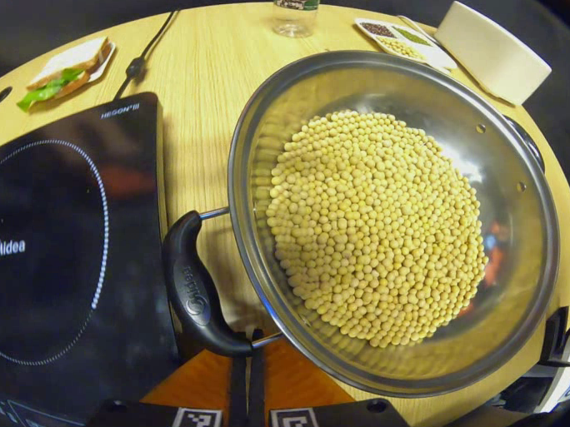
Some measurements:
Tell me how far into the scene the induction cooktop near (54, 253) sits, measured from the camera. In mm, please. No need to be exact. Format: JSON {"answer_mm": 114}
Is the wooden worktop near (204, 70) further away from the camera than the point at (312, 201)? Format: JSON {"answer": true}
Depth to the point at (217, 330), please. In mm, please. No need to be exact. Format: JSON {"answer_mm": 106}
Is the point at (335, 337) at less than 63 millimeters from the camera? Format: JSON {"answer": false}
